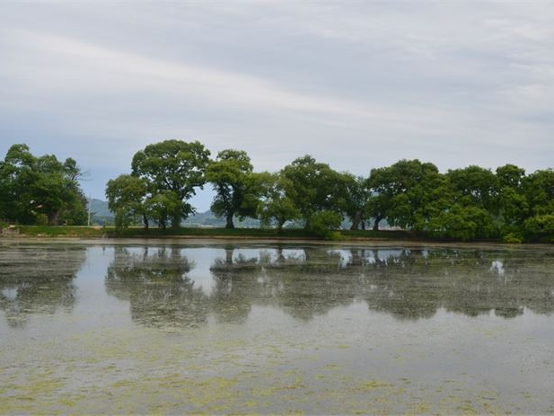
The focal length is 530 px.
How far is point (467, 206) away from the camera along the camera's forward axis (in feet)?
189

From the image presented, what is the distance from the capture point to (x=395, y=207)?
5960 cm

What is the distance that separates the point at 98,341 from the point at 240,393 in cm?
410

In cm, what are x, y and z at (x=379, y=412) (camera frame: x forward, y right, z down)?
(696, 134, 269)

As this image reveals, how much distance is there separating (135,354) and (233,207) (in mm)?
57439

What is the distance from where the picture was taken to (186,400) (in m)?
7.27

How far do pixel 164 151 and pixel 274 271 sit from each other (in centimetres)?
4368

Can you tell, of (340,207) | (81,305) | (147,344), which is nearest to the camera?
(147,344)

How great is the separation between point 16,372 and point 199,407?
3.30 m

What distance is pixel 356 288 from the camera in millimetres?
18785

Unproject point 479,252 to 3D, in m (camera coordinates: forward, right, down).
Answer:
(39.41, 15.02, 3.34)

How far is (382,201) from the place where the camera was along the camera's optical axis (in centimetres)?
6214

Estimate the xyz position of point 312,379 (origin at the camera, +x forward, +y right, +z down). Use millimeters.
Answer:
(8248, 558, 2666)

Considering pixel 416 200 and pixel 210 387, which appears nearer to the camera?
pixel 210 387

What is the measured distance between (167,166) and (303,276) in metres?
44.4

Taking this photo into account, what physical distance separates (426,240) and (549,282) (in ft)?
127

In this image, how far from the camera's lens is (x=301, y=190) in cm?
6411

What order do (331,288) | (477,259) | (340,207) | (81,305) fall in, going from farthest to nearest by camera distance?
(340,207) → (477,259) → (331,288) → (81,305)

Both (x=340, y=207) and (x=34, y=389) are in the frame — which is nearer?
(x=34, y=389)

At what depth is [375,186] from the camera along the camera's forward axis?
6395cm

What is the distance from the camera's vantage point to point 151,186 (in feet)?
203

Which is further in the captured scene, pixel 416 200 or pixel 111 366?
pixel 416 200

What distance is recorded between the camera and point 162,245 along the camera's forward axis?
147 feet
